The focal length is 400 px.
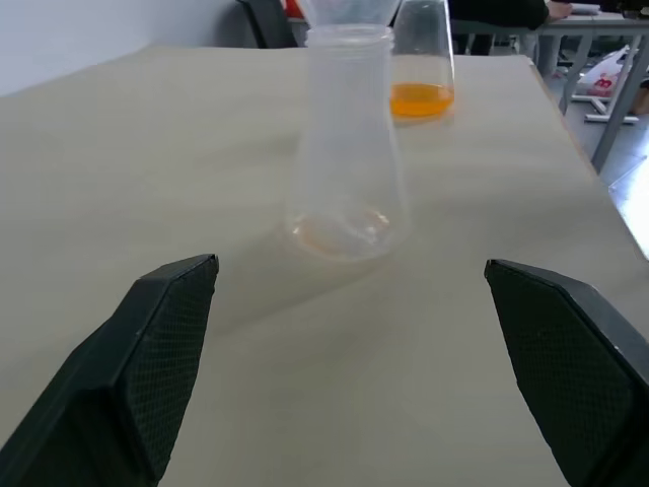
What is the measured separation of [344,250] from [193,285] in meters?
0.172

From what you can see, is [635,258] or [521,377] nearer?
[521,377]

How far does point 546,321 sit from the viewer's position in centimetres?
7.6

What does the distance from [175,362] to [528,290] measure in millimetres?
72

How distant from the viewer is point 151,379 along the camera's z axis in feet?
0.209

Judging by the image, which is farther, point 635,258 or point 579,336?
point 635,258

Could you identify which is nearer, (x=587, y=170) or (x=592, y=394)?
(x=592, y=394)

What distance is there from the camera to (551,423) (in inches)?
2.91

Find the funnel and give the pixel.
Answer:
(350, 11)

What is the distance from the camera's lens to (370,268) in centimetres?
24.4

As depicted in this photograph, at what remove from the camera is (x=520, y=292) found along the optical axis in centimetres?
8.7

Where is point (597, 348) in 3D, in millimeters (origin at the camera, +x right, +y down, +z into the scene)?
(43, 16, 63)

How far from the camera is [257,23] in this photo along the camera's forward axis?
39.15 inches

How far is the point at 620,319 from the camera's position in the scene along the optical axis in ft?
0.218

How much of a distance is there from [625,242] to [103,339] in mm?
307

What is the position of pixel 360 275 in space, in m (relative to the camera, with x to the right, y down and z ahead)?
(0.022, 0.018, 0.240)

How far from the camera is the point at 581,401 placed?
66mm

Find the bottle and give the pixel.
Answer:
(347, 152)
